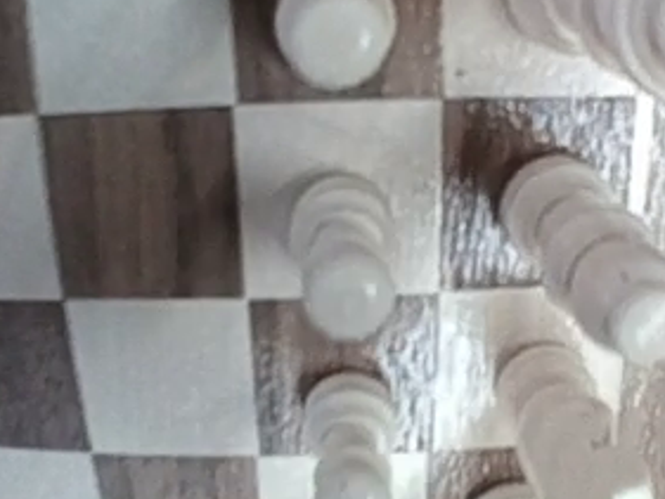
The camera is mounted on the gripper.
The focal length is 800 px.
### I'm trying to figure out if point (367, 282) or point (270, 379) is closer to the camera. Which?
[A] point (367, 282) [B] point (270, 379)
[A] point (367, 282)

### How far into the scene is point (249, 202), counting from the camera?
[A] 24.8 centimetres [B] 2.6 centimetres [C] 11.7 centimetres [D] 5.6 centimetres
[C] 11.7 centimetres

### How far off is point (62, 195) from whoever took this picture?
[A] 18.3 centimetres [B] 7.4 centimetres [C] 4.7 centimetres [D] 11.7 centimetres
[D] 11.7 centimetres

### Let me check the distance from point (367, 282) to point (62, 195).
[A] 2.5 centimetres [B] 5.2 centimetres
[B] 5.2 centimetres

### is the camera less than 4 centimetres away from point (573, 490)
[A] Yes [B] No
[B] No

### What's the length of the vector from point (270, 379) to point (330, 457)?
1.8 centimetres

